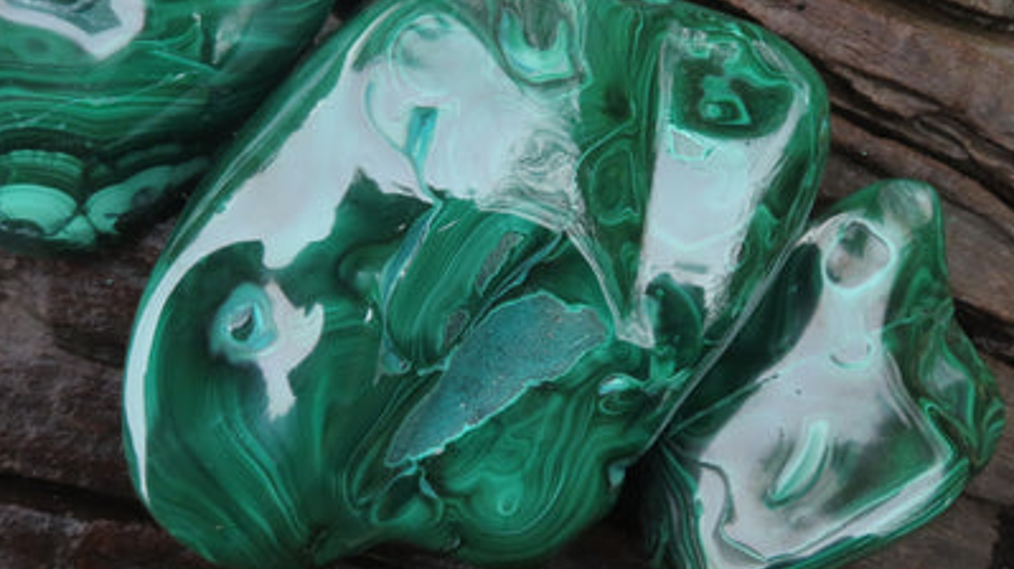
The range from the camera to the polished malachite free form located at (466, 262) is 21 centimeters.
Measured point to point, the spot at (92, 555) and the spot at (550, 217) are 9 centimeters apart.
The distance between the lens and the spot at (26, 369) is 24 centimeters.
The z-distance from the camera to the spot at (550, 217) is 21 centimeters.
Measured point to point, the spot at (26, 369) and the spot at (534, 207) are 9 centimeters apart.
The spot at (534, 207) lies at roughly 21 centimeters from the camera.
